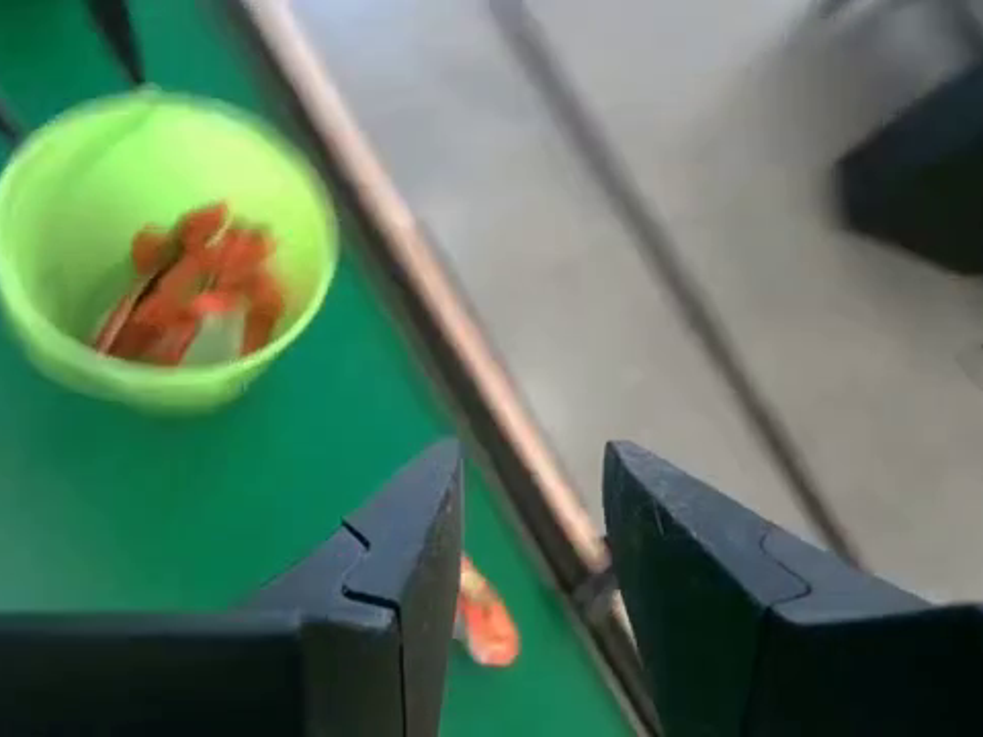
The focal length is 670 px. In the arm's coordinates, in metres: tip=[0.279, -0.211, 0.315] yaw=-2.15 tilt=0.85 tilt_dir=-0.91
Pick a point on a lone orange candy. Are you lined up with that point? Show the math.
Lone orange candy: at (486, 617)
Where the gripper would land if lowered straight down: (309, 613)
Error right in the picture ≈ 0.100 m
Error up in the picture ≈ 0.000 m
Picture right, in the arm's axes = (cos(yaw), sin(yaw)) = (cos(-2.15), sin(-2.15)) = (-0.547, -0.837)
Picture up, in the arm's axes = (-sin(yaw), cos(yaw)) = (0.837, -0.547)
Move = error right × picture right + error up × picture up = 0.100 × (-0.547, -0.837) + 0.000 × (0.837, -0.547) = (-0.055, -0.084) m
New position = tip + move = (0.279, -0.211) + (-0.055, -0.084) = (0.224, -0.295) m
Distance to move = √((-0.055)² + (-0.084)²) = 0.100 m
Lined up (within 0.02 m)? 0.100 ≥ 0.02, so no
